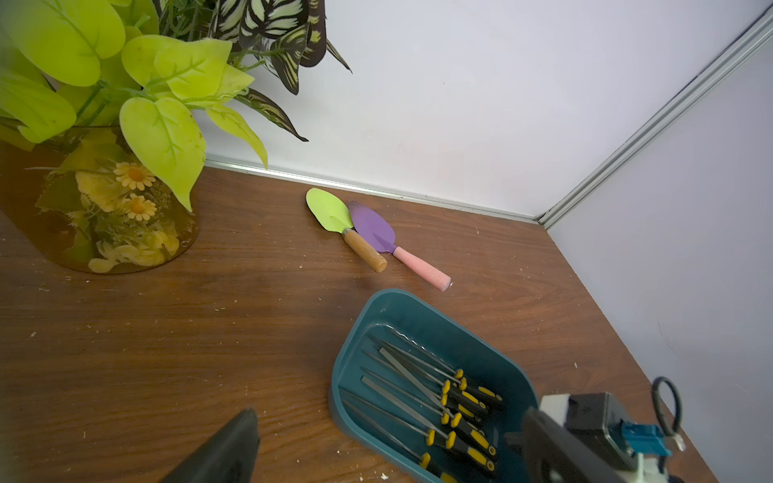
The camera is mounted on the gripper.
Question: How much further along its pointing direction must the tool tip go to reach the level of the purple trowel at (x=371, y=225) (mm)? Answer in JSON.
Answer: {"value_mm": 389}

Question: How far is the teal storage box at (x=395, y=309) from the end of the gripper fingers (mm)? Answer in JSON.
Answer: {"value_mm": 264}

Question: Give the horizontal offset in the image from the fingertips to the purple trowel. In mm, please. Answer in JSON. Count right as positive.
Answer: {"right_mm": -26}

